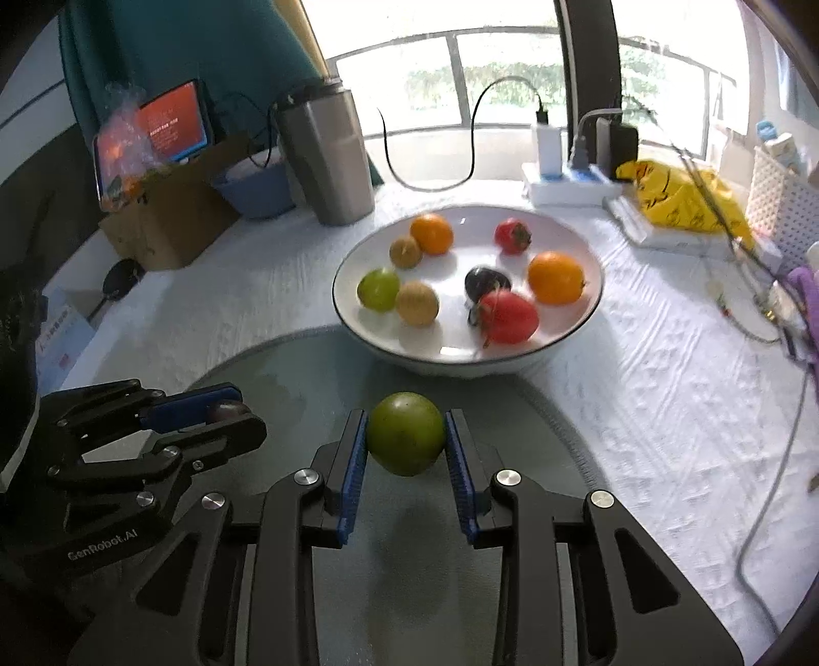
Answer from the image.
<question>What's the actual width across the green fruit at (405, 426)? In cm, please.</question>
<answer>The breadth of the green fruit at (405, 426) is about 2.9 centimeters.</answer>
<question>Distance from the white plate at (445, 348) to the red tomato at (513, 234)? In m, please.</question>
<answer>The distance separating the red tomato at (513, 234) and the white plate at (445, 348) is roughly 0.105 meters.</answer>
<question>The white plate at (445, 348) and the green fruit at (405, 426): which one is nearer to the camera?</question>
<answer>Between the green fruit at (405, 426) and the white plate at (445, 348), the nearer to the camera turns out to be the green fruit.</answer>
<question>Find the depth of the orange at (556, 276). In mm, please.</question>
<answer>In this image, the depth of the orange at (556, 276) is roughly 167 millimeters.</answer>
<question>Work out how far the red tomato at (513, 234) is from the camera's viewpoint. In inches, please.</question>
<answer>The camera is separated from the red tomato at (513, 234) by 8.4 inches.</answer>
